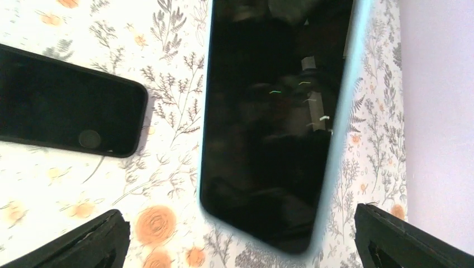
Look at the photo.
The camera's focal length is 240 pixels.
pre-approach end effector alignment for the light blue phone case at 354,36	1.6 inches to the right; 2.6 inches up
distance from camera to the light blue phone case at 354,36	3.5 inches
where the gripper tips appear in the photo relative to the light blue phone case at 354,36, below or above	below
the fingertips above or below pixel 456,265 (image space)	above
